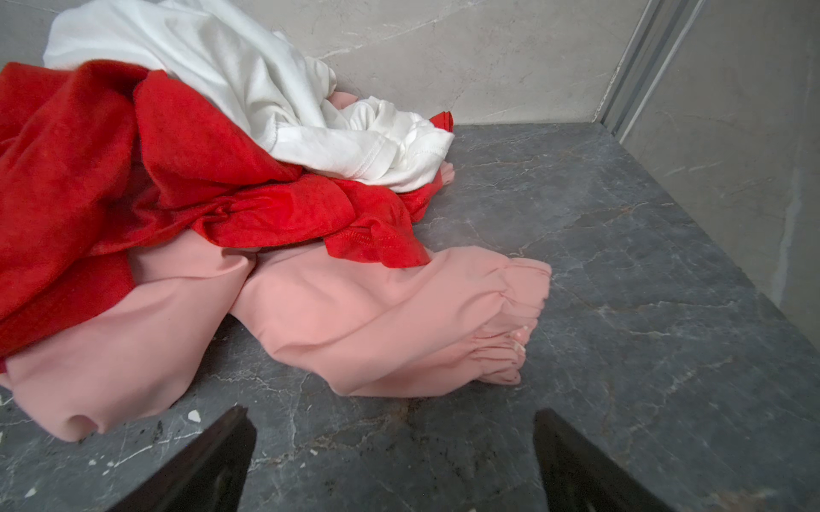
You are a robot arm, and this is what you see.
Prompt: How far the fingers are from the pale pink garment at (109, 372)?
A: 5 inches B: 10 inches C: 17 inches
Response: A

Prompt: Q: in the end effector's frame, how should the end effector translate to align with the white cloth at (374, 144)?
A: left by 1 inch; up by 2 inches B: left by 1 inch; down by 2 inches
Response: A

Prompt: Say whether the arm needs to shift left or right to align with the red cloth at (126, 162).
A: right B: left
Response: B

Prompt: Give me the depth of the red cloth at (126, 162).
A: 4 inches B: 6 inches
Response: B

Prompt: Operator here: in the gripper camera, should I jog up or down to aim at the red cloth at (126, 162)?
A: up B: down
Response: A

